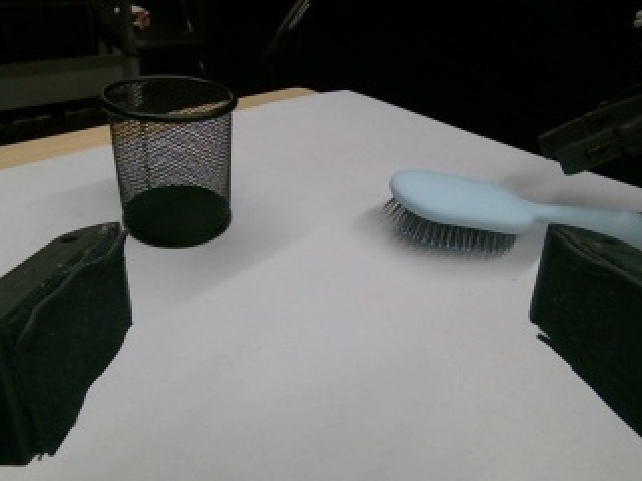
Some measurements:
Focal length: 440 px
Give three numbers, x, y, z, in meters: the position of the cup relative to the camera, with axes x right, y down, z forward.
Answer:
(-0.085, -0.050, 0.279)
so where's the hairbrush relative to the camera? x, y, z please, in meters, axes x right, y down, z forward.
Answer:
(0.130, -0.031, 0.340)
